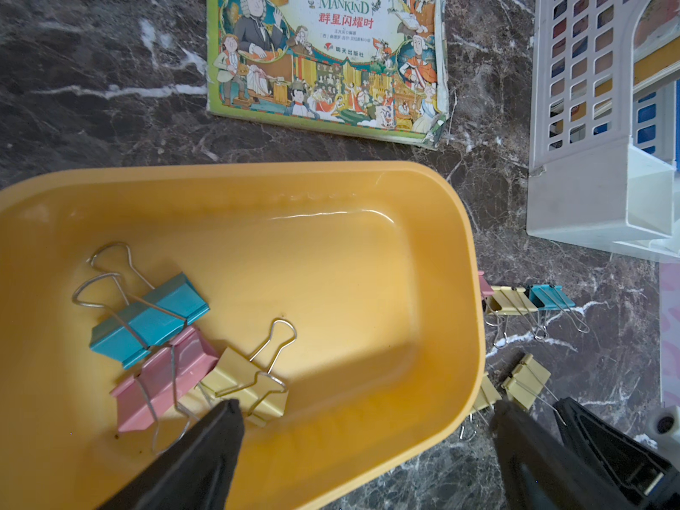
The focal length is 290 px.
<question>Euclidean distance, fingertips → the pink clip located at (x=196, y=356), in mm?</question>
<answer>About 114 mm</answer>
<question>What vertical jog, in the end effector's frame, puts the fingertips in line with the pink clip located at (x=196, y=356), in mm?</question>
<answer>31 mm down</answer>
